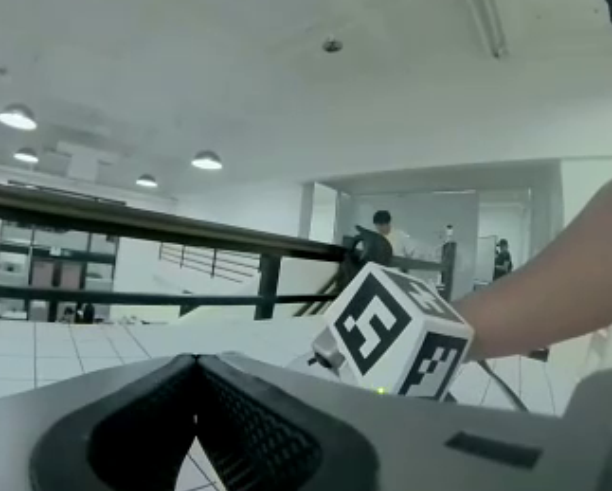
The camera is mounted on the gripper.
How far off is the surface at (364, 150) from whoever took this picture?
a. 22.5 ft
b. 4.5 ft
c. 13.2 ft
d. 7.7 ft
c
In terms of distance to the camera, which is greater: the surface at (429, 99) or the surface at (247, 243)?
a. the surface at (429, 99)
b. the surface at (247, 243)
a
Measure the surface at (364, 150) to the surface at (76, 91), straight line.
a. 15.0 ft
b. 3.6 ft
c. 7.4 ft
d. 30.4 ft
a
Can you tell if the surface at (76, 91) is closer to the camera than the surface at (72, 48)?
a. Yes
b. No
b
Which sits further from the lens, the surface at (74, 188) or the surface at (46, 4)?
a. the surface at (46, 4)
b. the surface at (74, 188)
b
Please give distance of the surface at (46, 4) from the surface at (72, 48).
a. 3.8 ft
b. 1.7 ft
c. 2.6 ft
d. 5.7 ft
c
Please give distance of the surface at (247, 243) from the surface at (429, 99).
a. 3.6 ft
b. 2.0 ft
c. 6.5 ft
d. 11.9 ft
d
